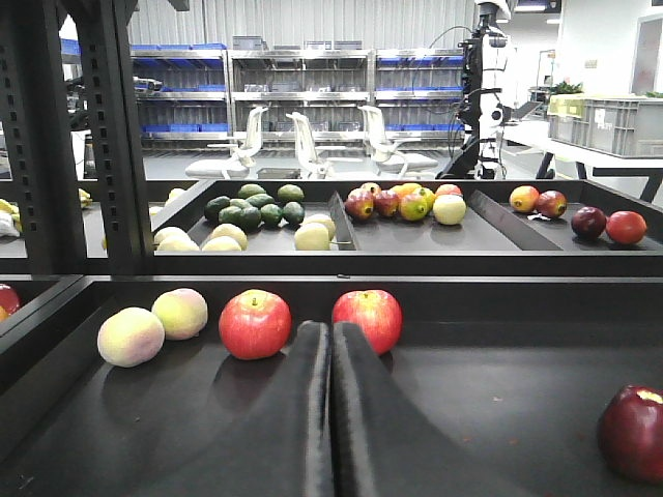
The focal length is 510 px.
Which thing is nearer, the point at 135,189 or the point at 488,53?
the point at 135,189

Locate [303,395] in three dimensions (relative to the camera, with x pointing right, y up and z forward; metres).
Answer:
(-0.004, -0.027, 0.085)

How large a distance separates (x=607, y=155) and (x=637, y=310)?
1.496 meters

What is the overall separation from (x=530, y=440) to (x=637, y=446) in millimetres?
109

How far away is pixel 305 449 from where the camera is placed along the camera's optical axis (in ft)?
0.226

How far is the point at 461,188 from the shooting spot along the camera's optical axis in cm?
156.3

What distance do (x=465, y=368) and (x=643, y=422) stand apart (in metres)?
0.245

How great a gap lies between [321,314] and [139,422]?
1.047ft

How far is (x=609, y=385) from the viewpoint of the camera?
645 millimetres

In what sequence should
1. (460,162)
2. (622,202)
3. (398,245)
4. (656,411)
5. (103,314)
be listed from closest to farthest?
(656,411) → (103,314) → (398,245) → (622,202) → (460,162)

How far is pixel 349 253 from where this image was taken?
0.909 m

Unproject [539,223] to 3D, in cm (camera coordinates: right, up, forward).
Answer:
(55.4, 2.3, 135.0)

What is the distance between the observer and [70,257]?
87.4 cm

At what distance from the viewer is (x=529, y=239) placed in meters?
1.122

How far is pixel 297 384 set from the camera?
0.088 metres

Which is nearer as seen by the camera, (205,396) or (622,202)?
(205,396)

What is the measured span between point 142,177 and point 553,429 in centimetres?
69.9

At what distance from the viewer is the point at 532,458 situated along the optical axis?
521mm

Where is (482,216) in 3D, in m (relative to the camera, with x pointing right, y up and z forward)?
(0.429, 0.042, 1.430)

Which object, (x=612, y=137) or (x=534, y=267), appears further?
(x=612, y=137)

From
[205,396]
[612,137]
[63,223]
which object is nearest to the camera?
[205,396]

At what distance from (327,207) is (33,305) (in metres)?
0.932

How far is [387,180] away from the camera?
157.8 cm
